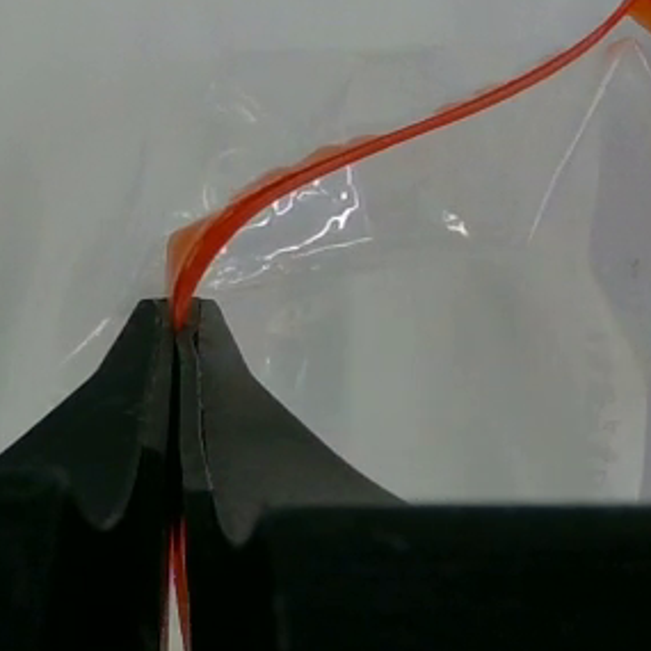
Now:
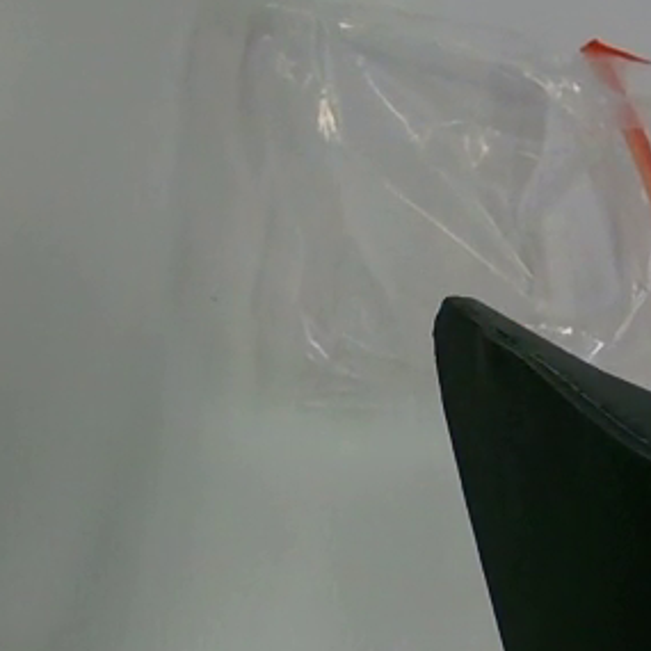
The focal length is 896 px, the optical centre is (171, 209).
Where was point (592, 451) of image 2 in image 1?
on the gripper
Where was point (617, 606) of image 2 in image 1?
on the gripper
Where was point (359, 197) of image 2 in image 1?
out of view
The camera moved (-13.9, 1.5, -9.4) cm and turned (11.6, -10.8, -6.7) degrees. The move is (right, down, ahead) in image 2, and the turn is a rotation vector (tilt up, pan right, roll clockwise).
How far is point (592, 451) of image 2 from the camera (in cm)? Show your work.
Same point in image 1: it moves with the camera, so can't triangulate
Estimated depth ~ 9.3 cm
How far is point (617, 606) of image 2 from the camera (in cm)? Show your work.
Same point in image 1: it moves with the camera, so can't triangulate
Estimated depth ~ 8.8 cm
